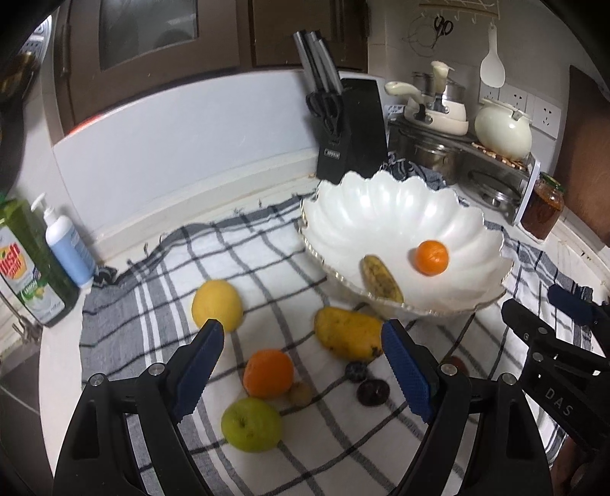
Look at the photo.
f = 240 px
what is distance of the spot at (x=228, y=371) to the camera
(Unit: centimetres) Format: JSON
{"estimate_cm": 20.7}
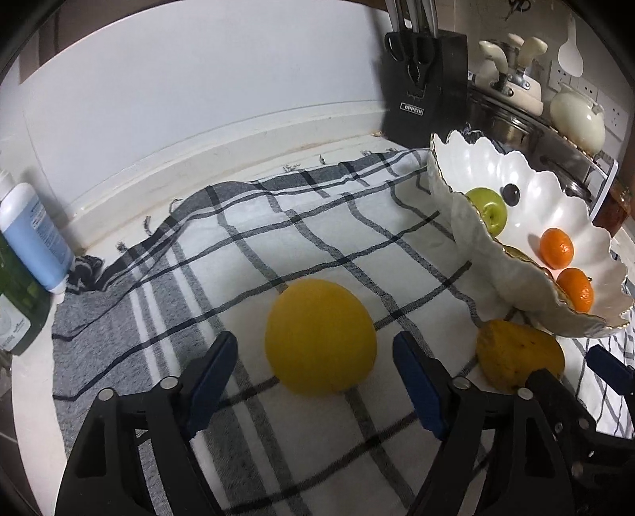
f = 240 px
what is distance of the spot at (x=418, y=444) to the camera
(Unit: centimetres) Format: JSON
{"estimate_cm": 10.2}
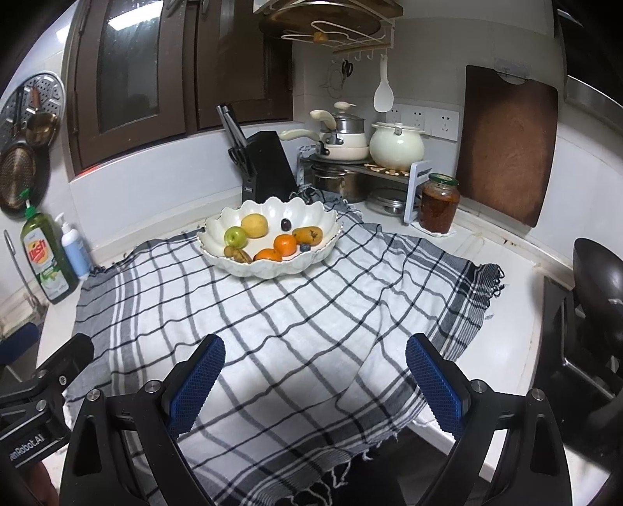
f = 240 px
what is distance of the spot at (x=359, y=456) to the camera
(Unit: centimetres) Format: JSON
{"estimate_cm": 21.2}
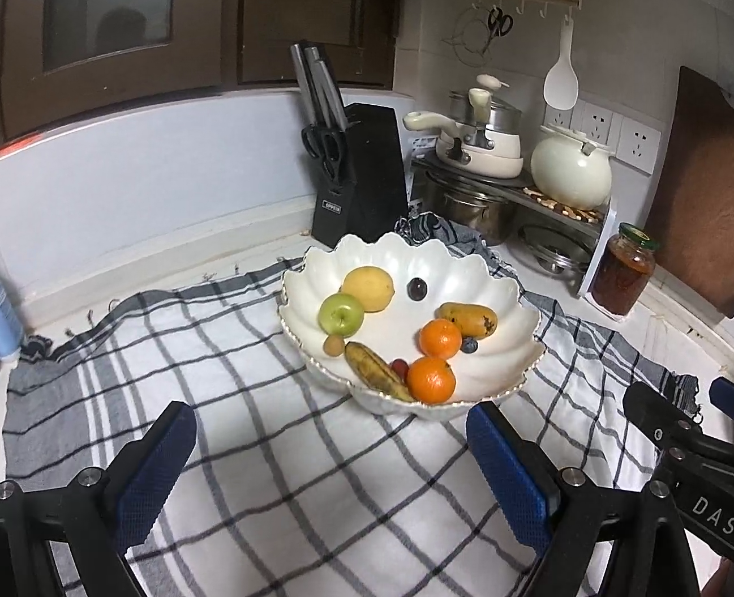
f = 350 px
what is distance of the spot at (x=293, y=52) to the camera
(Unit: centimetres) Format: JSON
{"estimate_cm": 38.4}
